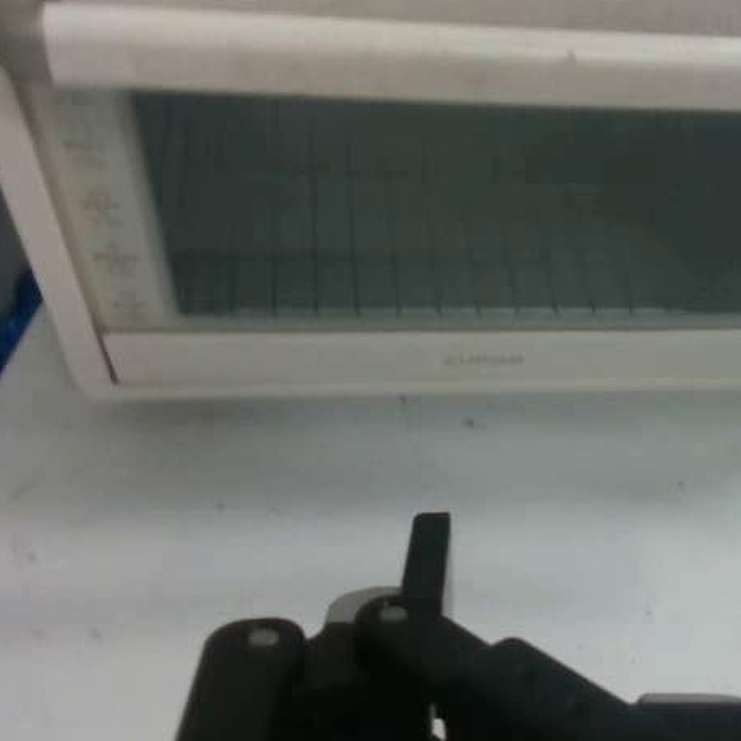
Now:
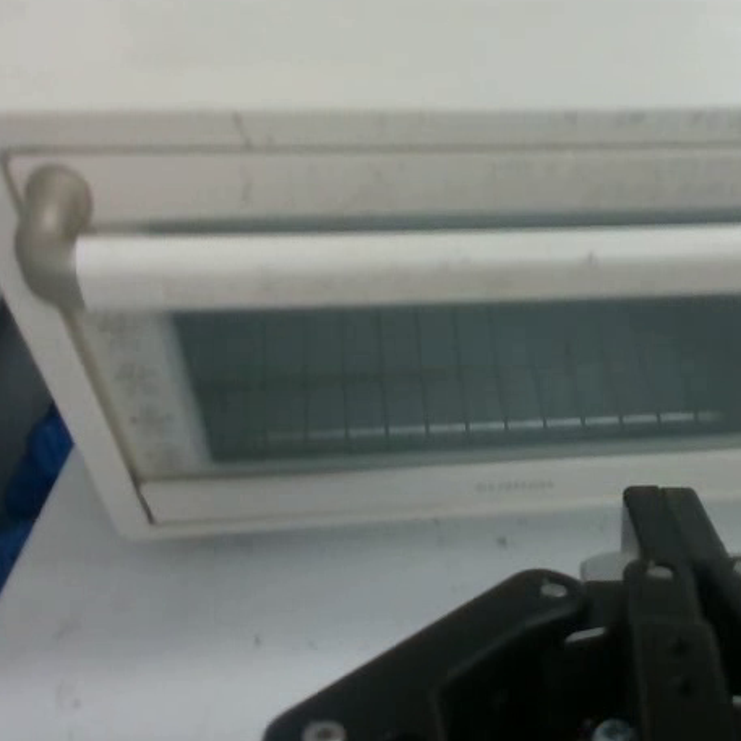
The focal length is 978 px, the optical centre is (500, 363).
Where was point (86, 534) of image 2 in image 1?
[47, 398]
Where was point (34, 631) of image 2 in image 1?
out of view
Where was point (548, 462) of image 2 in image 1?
[519, 334]
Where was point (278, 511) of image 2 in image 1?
[244, 375]
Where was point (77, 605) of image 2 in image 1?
[35, 465]
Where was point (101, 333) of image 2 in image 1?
[66, 148]
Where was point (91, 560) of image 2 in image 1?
[51, 423]
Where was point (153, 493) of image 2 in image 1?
[116, 345]
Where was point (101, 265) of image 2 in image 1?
[69, 30]
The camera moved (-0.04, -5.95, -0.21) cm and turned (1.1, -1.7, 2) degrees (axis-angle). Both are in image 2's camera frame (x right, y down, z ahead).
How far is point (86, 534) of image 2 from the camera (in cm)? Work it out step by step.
Match in image 1: (47, 398)
Lens distortion: small
With the camera's turn undone = (47, 398) rotated by (-1.1, 1.7, -2) degrees = (83, 431)
Shift in y = 431 - 534 = -103 px
Pixels from centre = 431 - 363 = 68 px
Depth = (focal length * move down - pixels from centre * move ahead) / shift = (978 * (-5.95) - 68 * (-0.21)) / (-103) = (-5819.1 - (-14.28)) / (-103) = -5804.82 / (-103) = 56.4 cm
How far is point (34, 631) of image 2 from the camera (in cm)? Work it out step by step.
Match in image 1: out of view, so can't triangulate
Depth by eye ≈ 53.6 cm
